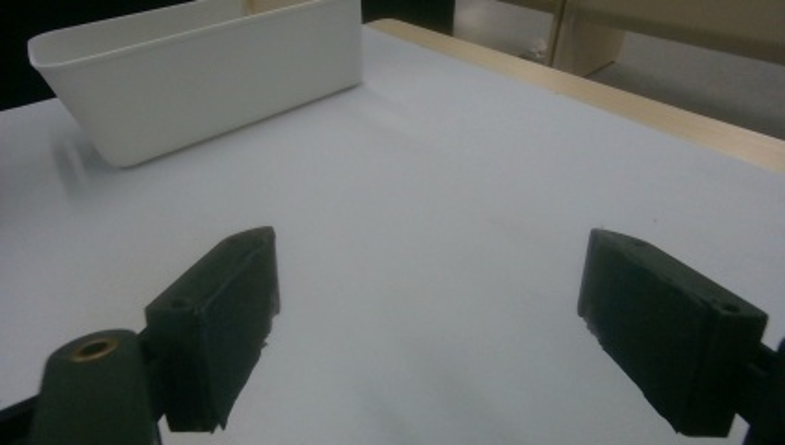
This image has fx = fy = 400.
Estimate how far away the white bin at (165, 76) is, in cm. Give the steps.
True size ≈ 25.6 cm
Edge pixels: (65, 103), (359, 42)
Size in the image = sqrt((359 - 65)^2 + (103 - 42)^2) = 300 px
Distance = focal length * true size / size in the image = 400 * 25.6 / 300 = 34.1 cm
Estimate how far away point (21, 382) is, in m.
0.209
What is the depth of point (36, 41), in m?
0.321
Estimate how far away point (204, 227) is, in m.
0.289
